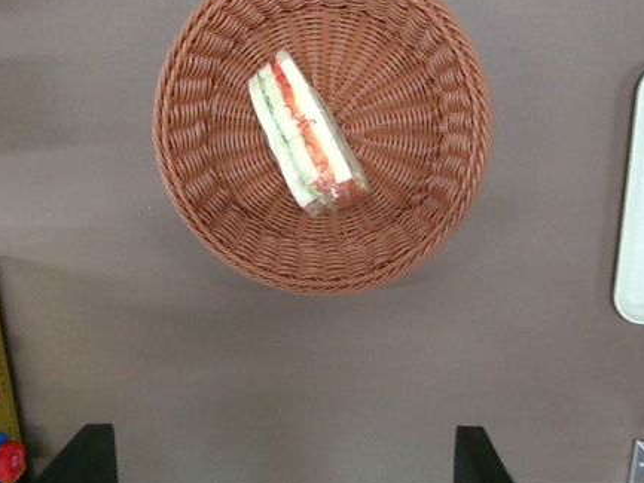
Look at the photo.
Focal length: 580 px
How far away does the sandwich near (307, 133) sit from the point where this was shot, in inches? ~18 inches
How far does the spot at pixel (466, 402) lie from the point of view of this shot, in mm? ~630 millimetres
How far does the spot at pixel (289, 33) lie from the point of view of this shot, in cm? ~52 centimetres
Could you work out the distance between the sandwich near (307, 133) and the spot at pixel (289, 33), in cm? ~12 centimetres
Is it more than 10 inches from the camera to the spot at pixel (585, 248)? yes
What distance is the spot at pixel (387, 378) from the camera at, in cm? ~63 centimetres
